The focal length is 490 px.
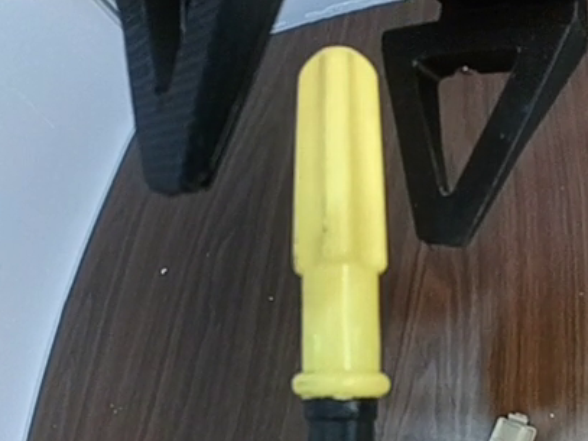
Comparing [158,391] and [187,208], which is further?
[187,208]

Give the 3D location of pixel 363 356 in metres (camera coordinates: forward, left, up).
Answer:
(0.087, -0.013, -0.025)

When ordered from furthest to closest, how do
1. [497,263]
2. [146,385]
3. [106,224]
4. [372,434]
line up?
[106,224] > [146,385] > [497,263] > [372,434]

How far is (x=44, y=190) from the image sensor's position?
54.8 centimetres

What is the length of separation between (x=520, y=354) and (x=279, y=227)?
0.728ft

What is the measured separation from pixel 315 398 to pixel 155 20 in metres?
0.073

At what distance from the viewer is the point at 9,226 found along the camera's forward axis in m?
0.504

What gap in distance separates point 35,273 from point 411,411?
0.459 meters

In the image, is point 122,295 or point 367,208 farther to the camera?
point 122,295

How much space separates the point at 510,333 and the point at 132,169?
1.586 ft

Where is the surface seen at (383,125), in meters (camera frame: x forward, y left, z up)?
(0.415, -0.077, 0.084)

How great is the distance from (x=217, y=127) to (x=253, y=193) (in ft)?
1.259

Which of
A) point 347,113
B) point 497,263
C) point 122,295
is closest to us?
point 347,113

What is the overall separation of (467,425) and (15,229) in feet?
1.683

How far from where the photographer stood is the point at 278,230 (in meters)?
0.408

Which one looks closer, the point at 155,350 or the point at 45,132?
the point at 155,350

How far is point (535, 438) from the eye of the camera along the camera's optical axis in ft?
0.753

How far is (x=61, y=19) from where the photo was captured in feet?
1.901

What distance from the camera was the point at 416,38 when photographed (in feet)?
0.500

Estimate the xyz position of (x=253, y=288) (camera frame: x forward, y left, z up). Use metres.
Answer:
(0.389, 0.033, -0.054)

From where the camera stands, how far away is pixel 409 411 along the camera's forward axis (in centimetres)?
27.6

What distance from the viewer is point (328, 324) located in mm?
89

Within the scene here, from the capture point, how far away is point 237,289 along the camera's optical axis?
0.397 m
